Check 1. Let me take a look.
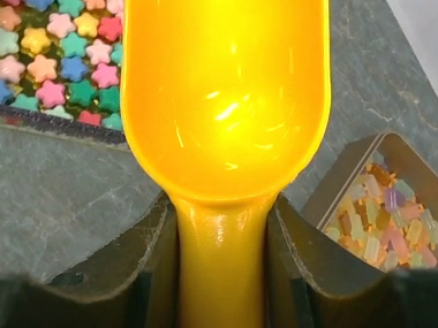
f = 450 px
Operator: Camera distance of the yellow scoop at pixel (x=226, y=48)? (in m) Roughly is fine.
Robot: About 0.14 m
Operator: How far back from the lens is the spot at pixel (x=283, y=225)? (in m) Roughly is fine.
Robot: About 0.11 m
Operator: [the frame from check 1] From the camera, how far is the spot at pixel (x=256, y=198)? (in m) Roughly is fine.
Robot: About 0.12 m
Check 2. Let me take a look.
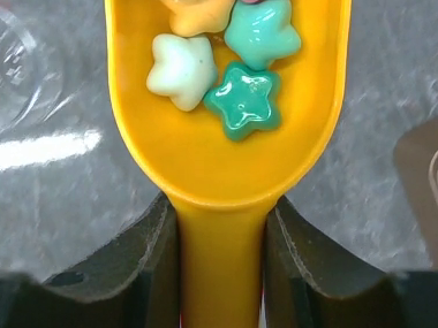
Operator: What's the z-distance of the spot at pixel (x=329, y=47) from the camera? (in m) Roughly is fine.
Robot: About 0.11 m
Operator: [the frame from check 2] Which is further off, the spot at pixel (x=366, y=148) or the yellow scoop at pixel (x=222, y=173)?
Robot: The spot at pixel (x=366, y=148)
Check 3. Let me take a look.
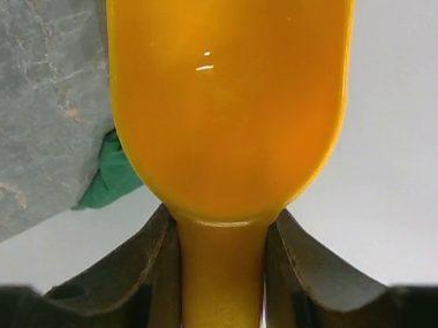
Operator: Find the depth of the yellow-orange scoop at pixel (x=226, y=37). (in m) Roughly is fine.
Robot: About 0.09 m
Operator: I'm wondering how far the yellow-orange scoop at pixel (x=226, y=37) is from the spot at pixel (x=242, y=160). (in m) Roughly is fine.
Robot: About 0.03 m
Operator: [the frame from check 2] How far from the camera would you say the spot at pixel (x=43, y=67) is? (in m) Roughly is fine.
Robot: About 0.32 m
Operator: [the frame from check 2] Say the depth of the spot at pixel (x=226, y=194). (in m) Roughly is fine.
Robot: About 0.11 m
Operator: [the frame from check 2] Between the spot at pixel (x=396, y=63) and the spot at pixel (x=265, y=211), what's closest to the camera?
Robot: The spot at pixel (x=265, y=211)
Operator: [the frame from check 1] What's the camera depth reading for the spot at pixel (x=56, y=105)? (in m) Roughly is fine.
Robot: About 0.38 m
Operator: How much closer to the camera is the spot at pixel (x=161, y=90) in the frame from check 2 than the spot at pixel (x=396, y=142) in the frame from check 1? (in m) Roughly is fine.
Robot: 0.37 m
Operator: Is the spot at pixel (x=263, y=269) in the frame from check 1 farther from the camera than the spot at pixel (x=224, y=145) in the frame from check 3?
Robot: Yes
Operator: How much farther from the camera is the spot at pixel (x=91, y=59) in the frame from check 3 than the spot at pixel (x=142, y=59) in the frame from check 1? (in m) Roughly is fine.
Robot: 0.22 m
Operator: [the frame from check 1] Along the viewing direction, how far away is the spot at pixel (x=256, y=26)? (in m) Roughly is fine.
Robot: About 0.14 m
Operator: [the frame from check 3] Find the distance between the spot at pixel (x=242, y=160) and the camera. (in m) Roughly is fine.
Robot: About 0.10 m
